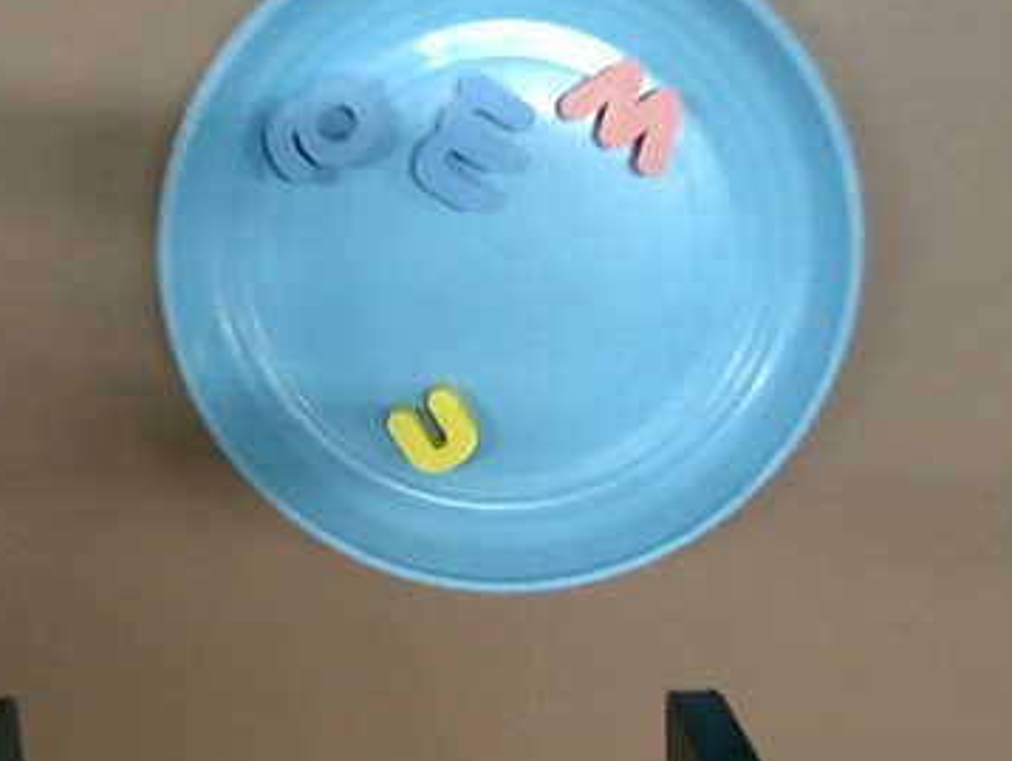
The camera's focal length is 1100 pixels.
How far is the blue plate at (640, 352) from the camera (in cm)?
31.2
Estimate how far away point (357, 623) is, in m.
0.361
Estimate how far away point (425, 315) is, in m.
0.332
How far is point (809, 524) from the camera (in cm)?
34.8
